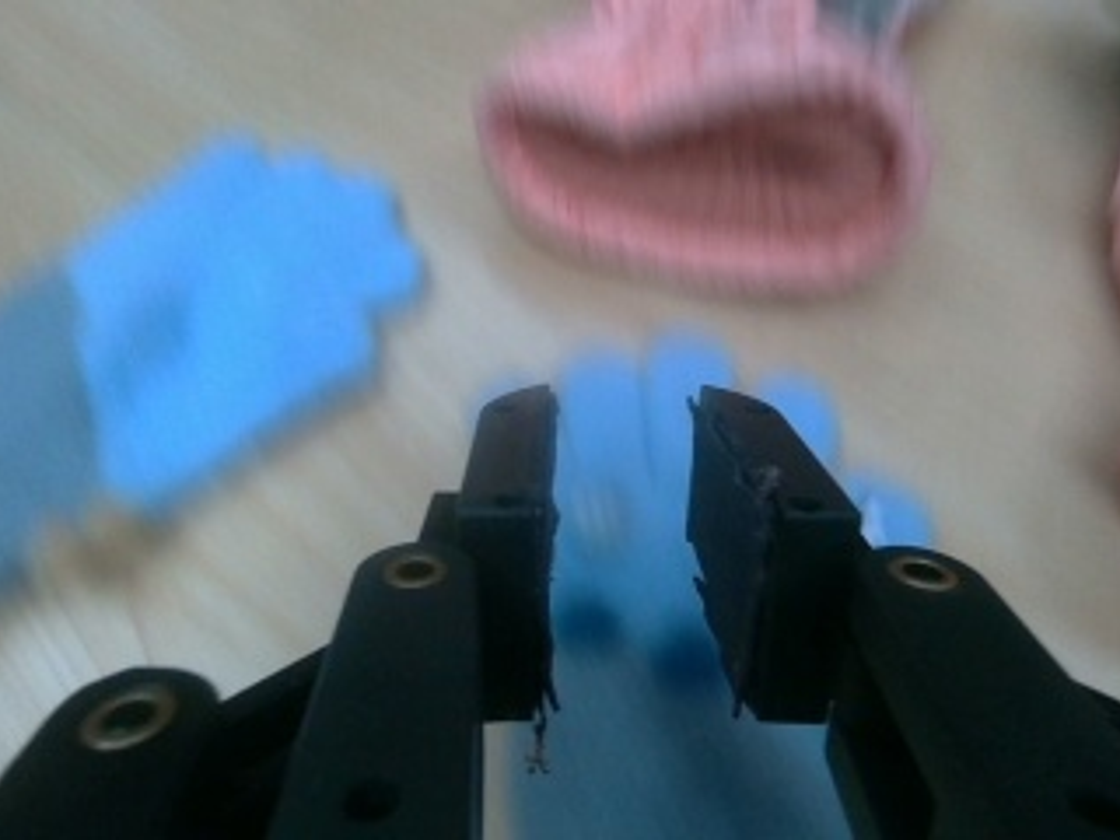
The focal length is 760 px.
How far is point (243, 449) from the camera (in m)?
0.155
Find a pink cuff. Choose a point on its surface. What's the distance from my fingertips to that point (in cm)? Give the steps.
Where the fingertips would meet: pixel (608, 463), depth ≈ 11.2 cm
Pink cuff: pixel (705, 152), depth ≈ 16.4 cm
Ahead = object depth - fingertip depth = 16.4 - 11.2 = 5.2 cm
Right of the fingertips ≈ 2.5 cm
Down from the fingertips ≈ -6.4 cm
Straight-line distance = √(ahead² + right² + down²) = √(5.2² + 2.5² + (-6.4)²) = 8.6 cm
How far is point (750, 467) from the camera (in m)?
0.079
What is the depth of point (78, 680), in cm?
13.7
